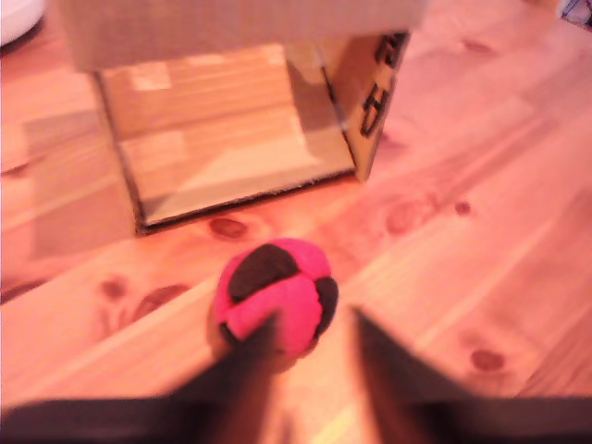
What depth does the camera see the footbag at? Don't guess: give 'N/A' if it isn't shown.
=> 17.7 cm
I want to know how far the spot at pixel [171, 25] is from the spot at pixel [383, 162].
=> 18.2 cm
